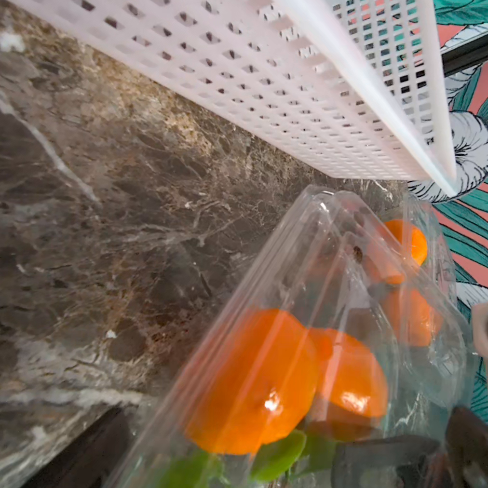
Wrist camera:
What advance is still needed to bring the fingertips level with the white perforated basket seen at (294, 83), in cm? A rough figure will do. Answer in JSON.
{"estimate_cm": 9}
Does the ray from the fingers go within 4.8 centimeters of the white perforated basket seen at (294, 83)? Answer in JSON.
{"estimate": false}
